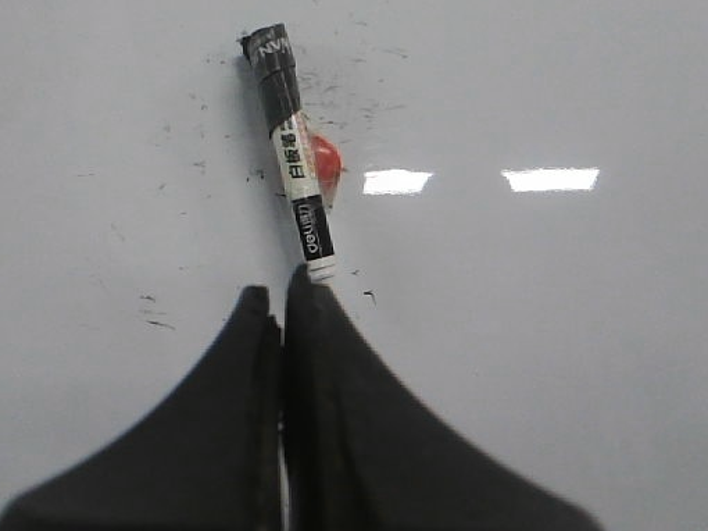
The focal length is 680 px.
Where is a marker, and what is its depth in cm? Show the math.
Pixel: (265, 49)
Edge pixels: (261, 30), (333, 274)
Span in pixels = √((333 − 261)² + (274 − 30)²) = 254 px
True span ≈ 11.5 cm
Distance from the camera = focal length × true span ÷ span in pixels = 680 × 11.5 ÷ 254 = 30.8 cm
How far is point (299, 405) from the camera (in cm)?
10.1
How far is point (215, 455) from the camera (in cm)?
6.7
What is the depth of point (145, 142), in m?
0.331
